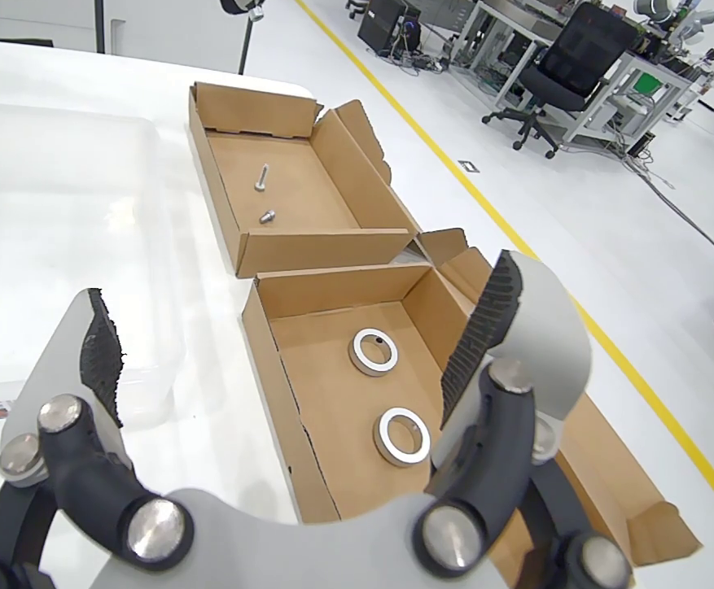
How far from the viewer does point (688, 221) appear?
11.346ft

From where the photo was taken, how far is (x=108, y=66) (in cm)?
58.3

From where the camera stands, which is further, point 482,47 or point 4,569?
point 482,47

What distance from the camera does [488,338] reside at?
94 mm

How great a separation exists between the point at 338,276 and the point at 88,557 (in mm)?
287

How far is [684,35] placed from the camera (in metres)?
3.467

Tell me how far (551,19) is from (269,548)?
4.912 metres

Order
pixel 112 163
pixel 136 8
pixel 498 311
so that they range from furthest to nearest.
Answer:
1. pixel 136 8
2. pixel 112 163
3. pixel 498 311

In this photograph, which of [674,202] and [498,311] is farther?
[674,202]

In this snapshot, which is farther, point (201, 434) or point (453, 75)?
point (453, 75)

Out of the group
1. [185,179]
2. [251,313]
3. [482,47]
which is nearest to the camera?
[251,313]

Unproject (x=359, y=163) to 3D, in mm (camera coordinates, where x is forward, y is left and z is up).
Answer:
(582, 3, 196)

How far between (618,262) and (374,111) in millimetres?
1814

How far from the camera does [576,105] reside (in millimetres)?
3025

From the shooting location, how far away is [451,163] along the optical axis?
2551 millimetres

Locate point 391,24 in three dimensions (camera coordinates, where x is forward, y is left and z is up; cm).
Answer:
(332.2, -28.7, 239.0)

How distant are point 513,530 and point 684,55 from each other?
5.124 meters

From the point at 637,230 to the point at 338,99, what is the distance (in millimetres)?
2336

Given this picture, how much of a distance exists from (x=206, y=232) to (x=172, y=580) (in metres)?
0.433

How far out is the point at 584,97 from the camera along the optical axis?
306.3cm

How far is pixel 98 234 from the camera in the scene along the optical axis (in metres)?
0.380

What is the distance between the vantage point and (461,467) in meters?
0.077

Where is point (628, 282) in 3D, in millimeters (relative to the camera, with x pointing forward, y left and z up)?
(2410, -1560, 67)
